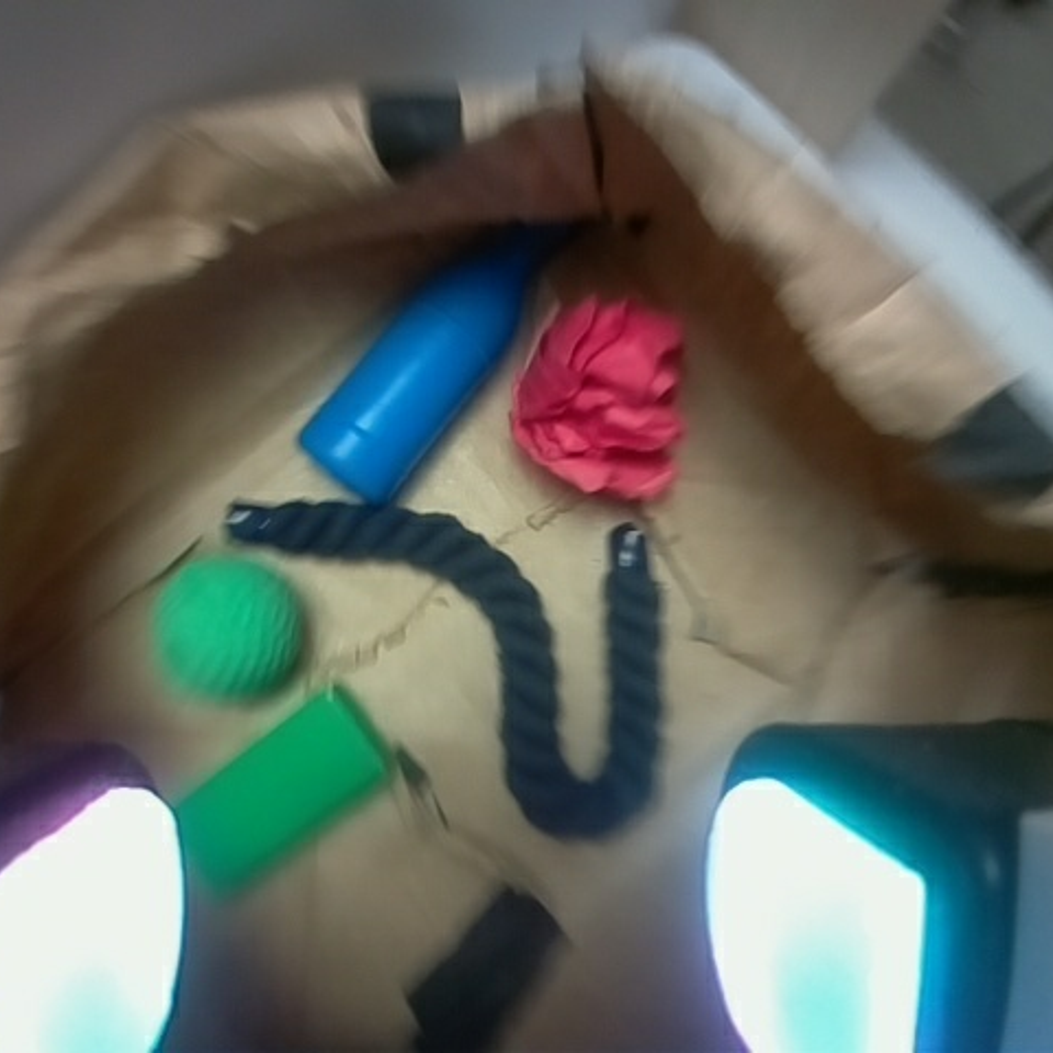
(1) With the wrist camera held in place, toward which side should the green block at (321, 762) be moved to centre it horizontally in the image?
Solution: right
(2) I need to know whether the green block at (321, 762) is too wide for fingers that open to 3 inches. Is it? Answer yes or no.
Solution: No.
(3) Which way must the green ball at (229, 624) move to be centred horizontally in the photo, right or left?
Solution: right
(4) Is the green ball at (229, 624) less wide than 0.9 inches? Answer yes or no.
Solution: No.
